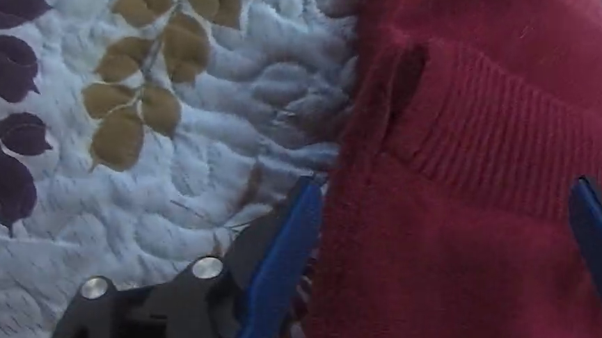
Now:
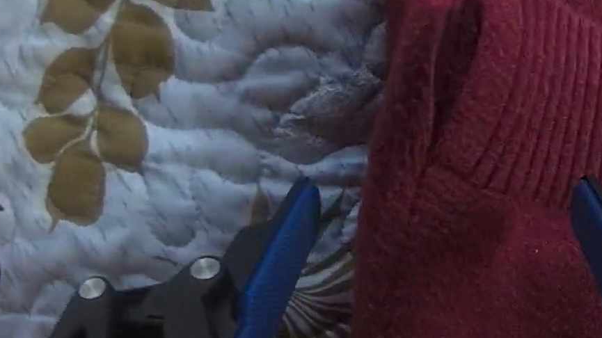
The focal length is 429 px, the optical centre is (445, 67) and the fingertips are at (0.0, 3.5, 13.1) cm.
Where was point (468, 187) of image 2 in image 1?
[407, 170]
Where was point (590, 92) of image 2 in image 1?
[499, 121]
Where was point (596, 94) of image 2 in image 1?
[504, 123]
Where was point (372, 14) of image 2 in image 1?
[348, 50]
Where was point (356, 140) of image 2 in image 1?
[327, 138]
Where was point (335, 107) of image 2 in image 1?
[317, 111]
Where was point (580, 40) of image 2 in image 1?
[495, 83]
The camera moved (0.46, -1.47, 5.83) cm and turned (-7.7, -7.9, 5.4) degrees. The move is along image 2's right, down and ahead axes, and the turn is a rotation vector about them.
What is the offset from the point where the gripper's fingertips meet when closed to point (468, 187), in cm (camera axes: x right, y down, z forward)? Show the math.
Match in image 1: (407, 170)
Lens distortion: small
Without the rotation = (407, 170) rotated by (7.7, 7.9, -5.4) degrees = (473, 111)
Shift in y = 111 - 187 = -76 px
Pixels from centre = 111 - 67 = 44 px
Depth = (focal length × move down - pixels from centre × move ahead) / shift = (429 × (-1.47) - 44 × 5.83) / (-76) = (-630.63 - 256.52) / (-76) = -887.15 / (-76) = 11.7 cm
Right of the camera = (x - centre x) × depth / focal length = (468 - 445) × 11.7 / 429 = 0.6 cm
Down from the camera = (y - centre y) × depth / focal length = (187 - 67) × 11.7 / 429 = 3.3 cm
From the fingertips = (right, down, depth) - fingertips = (0.6, 3.3, 11.7) - (0.0, 3.5, 13.1) = (0.6, -0.2, -1.4) cm
Is that point where the fingertips would close? yes
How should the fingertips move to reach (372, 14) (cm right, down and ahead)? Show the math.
Match in image 1: (348, 50)
Lens distortion: small
Without the rotation = (348, 50) rotated by (7.7, 7.9, -5.4) degrees = (404, -1)
Shift in x = 404 - 372 = 32 px
Pixels from centre = 404 - 445 = -41 px
Depth = (focal length × move right - pixels from centre × move ahead) / shift = (429 × 0.46 - (-41) × 5.83) / 32 = (197.34 - (-239.03)) / 32 = 436.37 / 32 = 13.6 cm
Right of the camera = (x - centre x) × depth / focal length = (372 - 445) × 13.6 / 429 = -2.3 cm
Down from the camera = (y - centre y) × depth / focal length = (14 - 67) × 13.6 / 429 = -1.7 cm
From the fingertips = (right, down, depth) - fingertips = (-2.3, -1.7, 13.6) - (0.0, 3.5, 13.1) = (-2.3, -5.2, 0.5) cm
Is that point where the fingertips would close? no
